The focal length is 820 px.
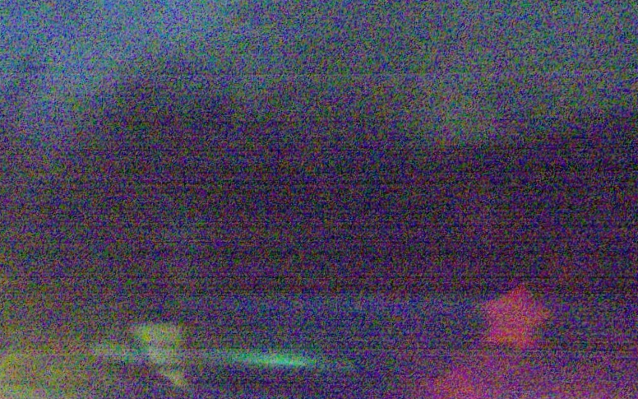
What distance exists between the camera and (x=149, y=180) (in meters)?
17.6

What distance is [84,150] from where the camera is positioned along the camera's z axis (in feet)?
62.6

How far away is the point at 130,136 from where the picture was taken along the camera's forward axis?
18.2 m

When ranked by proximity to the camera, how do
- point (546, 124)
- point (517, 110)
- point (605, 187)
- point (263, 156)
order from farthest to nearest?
1. point (263, 156)
2. point (517, 110)
3. point (546, 124)
4. point (605, 187)

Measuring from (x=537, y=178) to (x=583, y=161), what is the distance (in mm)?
613

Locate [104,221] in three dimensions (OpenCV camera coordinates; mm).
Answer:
(-4452, 447, 16606)

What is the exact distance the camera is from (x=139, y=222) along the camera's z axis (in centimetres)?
1876

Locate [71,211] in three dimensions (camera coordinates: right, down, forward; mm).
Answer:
(-5834, 262, 18825)

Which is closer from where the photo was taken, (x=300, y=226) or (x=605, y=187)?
(x=605, y=187)

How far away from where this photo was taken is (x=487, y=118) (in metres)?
12.0

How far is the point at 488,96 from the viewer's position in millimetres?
12752

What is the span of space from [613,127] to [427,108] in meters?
2.79

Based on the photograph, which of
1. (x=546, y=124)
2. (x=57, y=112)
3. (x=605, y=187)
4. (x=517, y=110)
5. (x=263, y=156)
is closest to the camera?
(x=605, y=187)

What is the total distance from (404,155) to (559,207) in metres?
2.42

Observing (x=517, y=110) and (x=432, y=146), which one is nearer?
(x=432, y=146)

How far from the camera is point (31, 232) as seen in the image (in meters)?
18.3

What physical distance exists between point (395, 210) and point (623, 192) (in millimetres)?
3903

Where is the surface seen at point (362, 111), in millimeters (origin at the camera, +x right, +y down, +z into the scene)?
(680, -1379, 13686)

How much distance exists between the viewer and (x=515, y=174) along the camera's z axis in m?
11.5

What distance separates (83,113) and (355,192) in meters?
8.91

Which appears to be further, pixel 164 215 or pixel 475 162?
pixel 164 215

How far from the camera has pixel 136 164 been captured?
17721 millimetres

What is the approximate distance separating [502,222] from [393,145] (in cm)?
290
